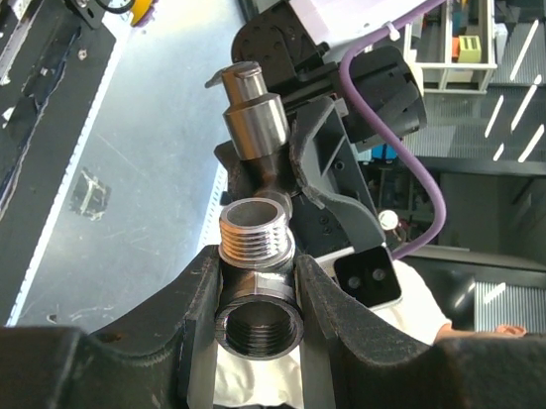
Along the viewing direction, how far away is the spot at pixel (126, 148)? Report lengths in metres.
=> around 0.511 m
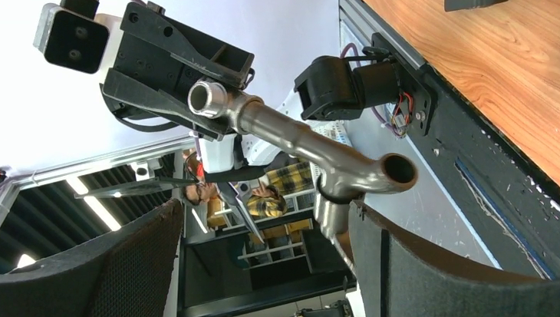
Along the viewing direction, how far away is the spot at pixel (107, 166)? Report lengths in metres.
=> around 0.871 m
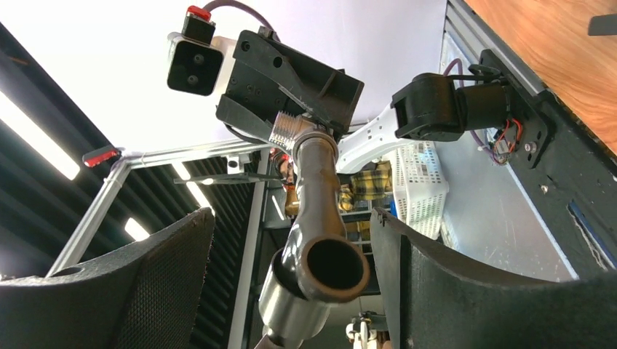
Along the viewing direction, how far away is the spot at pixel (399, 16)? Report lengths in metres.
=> around 0.645 m
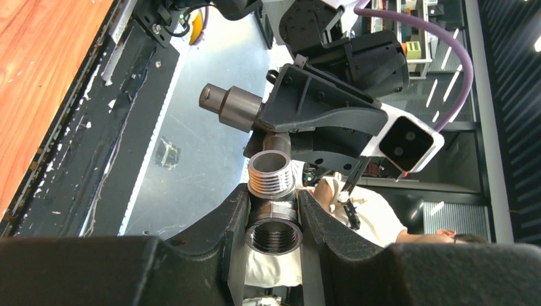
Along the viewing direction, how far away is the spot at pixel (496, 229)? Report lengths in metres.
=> around 3.391 m
